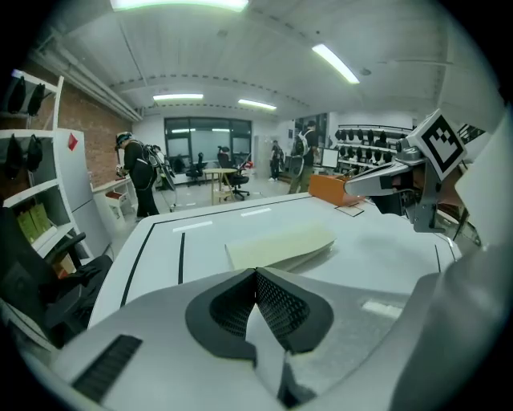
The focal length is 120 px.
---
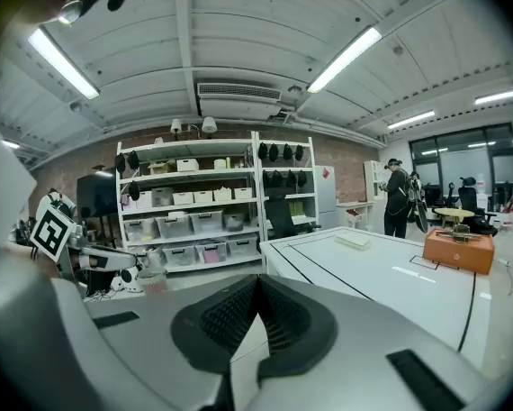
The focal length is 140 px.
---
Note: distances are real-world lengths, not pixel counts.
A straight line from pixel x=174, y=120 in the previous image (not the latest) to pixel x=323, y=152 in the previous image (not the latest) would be 15.8 ft long.
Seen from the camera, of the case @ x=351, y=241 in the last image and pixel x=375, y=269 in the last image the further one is the case @ x=351, y=241 in the last image.
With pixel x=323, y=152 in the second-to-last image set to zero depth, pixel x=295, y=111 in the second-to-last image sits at 4.3 ft.
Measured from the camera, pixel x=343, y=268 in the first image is 0.5 ft away.
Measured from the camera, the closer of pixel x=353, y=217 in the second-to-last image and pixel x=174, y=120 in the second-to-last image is pixel x=353, y=217 in the second-to-last image.
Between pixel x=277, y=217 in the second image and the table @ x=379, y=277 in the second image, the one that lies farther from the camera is pixel x=277, y=217 in the second image.
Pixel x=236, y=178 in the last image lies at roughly 8.1 ft from the camera.
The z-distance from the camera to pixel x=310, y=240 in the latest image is 2.2 ft.
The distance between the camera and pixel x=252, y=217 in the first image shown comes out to 0.9 ft.
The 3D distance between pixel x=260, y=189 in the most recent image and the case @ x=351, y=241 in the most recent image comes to 4.9 ft.
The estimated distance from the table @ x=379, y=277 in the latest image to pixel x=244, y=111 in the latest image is 8.8 ft.
